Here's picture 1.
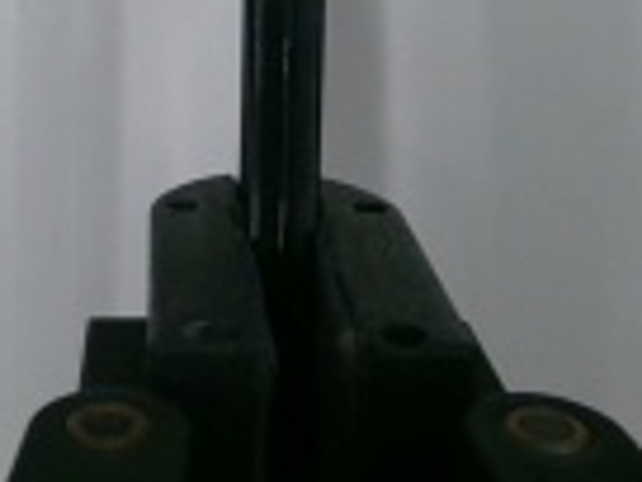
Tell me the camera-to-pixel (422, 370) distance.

7.7 centimeters

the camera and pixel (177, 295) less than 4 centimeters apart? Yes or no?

no

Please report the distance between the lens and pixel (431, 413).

7.8 centimeters

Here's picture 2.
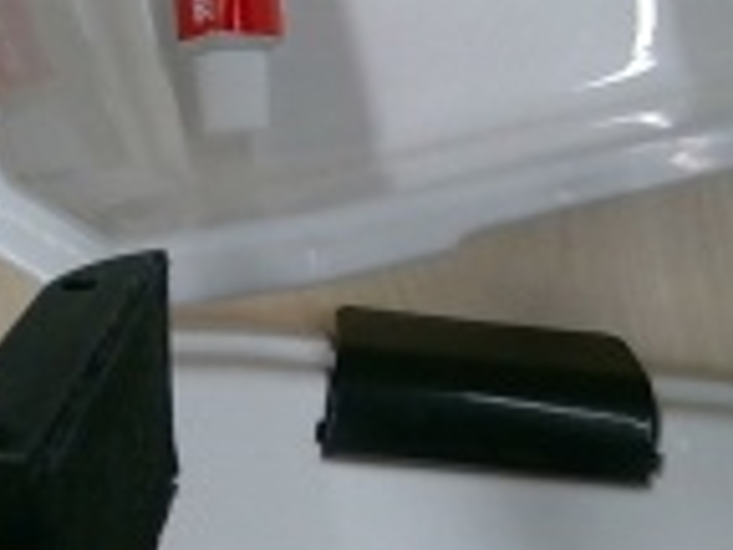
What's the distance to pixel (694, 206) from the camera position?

25.3 centimeters

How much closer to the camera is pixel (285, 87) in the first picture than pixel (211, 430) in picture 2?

12.7 centimeters

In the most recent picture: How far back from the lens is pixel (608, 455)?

22.6 centimeters

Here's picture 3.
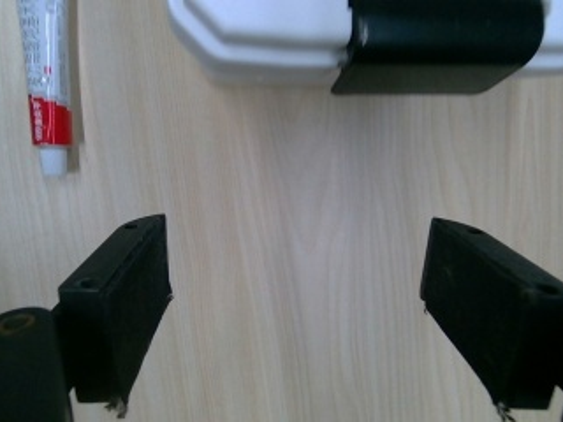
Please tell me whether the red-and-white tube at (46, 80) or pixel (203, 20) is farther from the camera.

the red-and-white tube at (46, 80)

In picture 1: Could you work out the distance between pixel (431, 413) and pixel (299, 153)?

2.8 centimeters

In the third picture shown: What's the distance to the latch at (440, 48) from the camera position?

12.7 centimeters

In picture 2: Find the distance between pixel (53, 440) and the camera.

7.2 centimeters

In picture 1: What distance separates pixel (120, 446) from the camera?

6.9 centimeters

